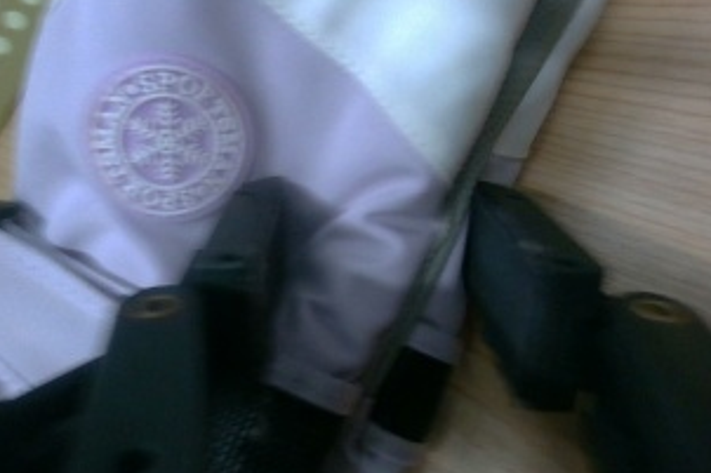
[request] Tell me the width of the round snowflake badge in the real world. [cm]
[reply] about 3.0 cm
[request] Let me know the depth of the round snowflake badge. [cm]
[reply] about 10.0 cm
